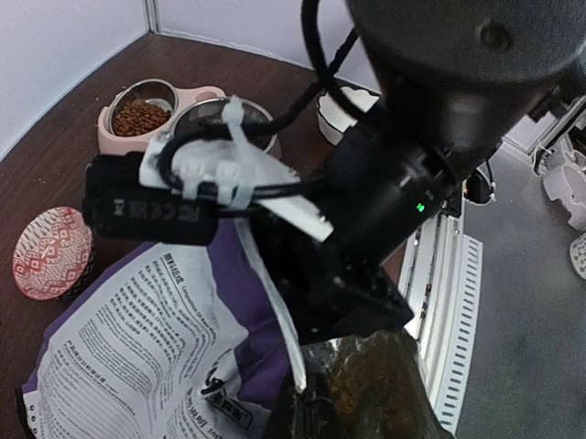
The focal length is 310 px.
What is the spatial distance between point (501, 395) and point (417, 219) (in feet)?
1.210

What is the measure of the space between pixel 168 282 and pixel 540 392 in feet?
1.649

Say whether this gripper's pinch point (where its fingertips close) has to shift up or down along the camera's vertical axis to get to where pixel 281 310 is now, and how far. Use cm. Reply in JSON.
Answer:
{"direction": "up", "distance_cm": 2.3}

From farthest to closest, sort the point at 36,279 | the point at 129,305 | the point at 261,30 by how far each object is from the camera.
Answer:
1. the point at 261,30
2. the point at 36,279
3. the point at 129,305

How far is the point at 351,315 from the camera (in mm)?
113

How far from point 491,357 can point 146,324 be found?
40.8 centimetres

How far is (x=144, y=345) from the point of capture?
169mm

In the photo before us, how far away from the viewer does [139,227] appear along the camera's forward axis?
0.097 meters

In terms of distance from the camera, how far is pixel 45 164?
0.384 m

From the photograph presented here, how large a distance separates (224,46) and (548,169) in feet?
2.597

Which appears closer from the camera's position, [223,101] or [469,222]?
[223,101]

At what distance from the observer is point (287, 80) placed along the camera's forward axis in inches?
21.77

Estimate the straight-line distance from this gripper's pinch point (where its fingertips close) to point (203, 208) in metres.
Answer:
0.070

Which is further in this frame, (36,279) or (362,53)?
(362,53)

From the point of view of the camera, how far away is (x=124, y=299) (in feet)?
0.543

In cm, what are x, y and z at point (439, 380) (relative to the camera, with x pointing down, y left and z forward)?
(18.4, -16.9, 31.9)

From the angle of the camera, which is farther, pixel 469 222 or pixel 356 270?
pixel 469 222

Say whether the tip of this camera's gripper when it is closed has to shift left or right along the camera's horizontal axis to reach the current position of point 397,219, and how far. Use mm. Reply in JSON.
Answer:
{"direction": "right", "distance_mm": 38}

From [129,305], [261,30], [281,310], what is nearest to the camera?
[281,310]

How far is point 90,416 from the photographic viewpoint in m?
0.153

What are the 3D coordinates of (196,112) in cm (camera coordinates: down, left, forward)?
(-16.5, 14.8, 39.8)

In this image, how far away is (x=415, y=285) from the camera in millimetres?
379

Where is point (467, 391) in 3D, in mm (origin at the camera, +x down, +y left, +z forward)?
(205, -209, 313)

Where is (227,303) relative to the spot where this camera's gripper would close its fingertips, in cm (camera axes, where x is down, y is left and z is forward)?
(-1.1, 4.3, 7.5)

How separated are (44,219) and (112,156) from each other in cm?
31.7

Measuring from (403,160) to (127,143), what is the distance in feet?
1.271

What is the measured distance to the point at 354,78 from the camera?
61.2cm
